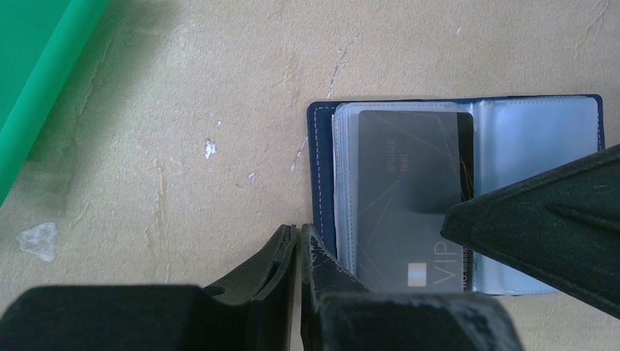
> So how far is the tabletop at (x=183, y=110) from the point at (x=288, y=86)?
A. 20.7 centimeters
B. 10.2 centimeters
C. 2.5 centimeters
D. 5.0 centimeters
D
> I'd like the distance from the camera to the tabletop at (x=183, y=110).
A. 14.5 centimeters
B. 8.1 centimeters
A
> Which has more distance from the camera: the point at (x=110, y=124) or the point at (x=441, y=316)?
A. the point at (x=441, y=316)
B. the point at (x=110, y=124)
B
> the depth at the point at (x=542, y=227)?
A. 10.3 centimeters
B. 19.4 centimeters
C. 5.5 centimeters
A
